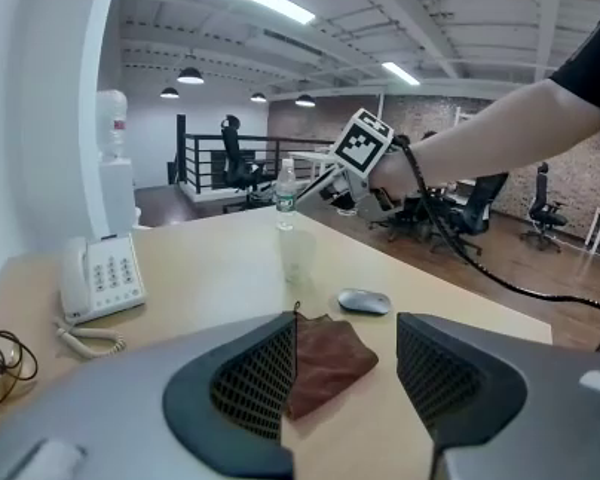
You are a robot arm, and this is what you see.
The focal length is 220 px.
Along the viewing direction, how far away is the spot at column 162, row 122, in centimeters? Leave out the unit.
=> 439.5
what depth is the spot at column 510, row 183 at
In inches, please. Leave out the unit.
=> 122.1
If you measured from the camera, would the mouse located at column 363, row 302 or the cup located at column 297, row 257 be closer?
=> mouse
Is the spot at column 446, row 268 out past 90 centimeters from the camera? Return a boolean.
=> True
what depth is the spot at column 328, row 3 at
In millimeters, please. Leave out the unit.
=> 2087
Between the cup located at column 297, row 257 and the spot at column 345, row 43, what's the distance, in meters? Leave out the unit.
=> 4.564
